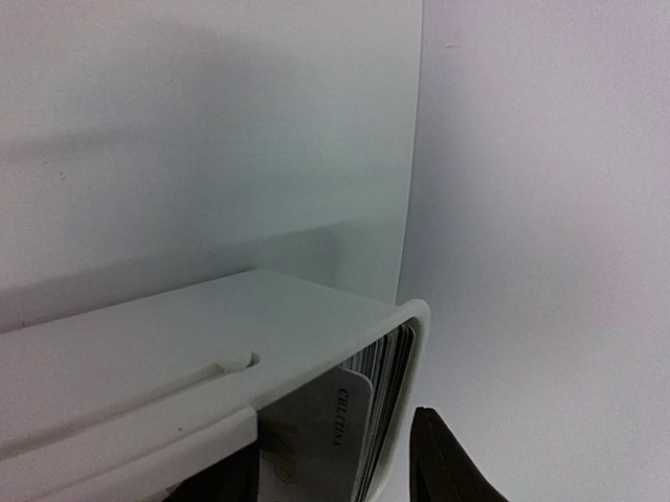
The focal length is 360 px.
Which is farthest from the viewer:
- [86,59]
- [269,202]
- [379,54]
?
[379,54]

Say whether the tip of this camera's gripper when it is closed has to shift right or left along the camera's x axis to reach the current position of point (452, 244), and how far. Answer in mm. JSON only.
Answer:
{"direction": "right", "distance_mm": 81}

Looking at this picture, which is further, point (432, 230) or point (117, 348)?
point (432, 230)

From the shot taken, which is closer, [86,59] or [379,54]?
[86,59]

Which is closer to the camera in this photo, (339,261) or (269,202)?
(269,202)

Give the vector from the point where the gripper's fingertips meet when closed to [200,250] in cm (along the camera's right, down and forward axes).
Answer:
(-3.9, -5.2, 1.4)

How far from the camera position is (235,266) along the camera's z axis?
119 millimetres

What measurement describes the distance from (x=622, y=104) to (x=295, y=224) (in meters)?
0.18

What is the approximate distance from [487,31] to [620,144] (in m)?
0.10

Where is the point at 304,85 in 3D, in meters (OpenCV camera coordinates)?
(-0.008, -0.060, 0.121)

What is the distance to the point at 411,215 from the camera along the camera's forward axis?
21.1cm

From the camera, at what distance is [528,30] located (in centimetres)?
15.7

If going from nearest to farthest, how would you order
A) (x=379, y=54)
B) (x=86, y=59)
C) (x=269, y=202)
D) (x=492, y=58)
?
(x=86, y=59) → (x=269, y=202) → (x=379, y=54) → (x=492, y=58)

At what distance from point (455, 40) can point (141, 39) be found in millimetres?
185

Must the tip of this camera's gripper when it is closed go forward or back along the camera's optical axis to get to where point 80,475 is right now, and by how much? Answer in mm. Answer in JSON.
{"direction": "back", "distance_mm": 54}

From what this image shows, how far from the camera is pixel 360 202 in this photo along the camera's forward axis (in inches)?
6.52

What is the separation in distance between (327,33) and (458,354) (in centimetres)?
21.5

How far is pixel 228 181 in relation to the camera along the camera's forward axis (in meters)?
0.11

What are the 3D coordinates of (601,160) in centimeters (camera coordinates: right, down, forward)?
(14.8, -4.9, 15.2)

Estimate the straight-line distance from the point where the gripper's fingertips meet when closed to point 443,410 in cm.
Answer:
19.8

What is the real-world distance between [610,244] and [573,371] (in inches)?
3.32

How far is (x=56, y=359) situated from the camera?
6.3 cm

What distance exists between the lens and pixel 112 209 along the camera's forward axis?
3.22 inches

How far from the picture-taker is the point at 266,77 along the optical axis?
0.353 ft

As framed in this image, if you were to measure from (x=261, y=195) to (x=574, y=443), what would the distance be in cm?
25.8

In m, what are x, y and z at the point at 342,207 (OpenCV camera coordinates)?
(0.007, -0.019, 0.156)

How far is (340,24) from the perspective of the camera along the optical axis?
4.91 inches
